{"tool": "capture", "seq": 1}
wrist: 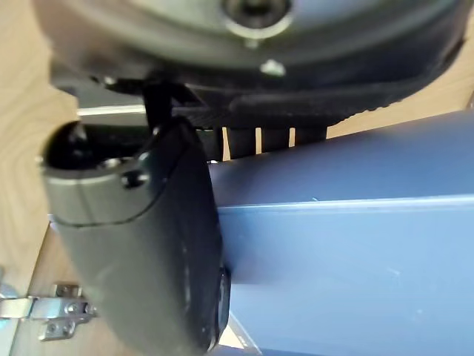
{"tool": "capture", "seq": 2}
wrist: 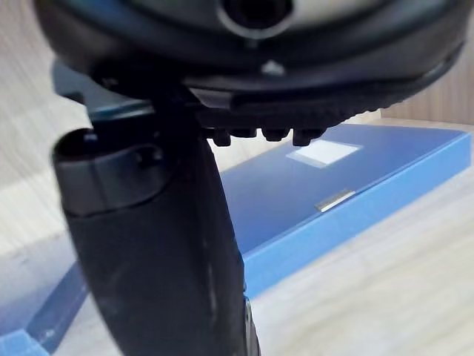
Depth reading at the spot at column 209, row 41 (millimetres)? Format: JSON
{"estimate_mm": 44}
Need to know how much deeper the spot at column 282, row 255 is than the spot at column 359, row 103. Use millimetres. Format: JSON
{"estimate_mm": 124}
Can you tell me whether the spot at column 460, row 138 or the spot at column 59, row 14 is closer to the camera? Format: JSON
{"estimate": "spot at column 59, row 14"}
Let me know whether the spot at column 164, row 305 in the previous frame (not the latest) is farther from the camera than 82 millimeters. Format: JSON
{"estimate": false}
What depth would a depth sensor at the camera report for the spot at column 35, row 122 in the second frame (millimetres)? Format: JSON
{"estimate_mm": 317}
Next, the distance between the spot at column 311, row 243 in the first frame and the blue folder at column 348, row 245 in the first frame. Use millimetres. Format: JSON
{"estimate_mm": 10}
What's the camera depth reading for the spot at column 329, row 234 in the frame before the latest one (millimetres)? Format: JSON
{"estimate_mm": 65}
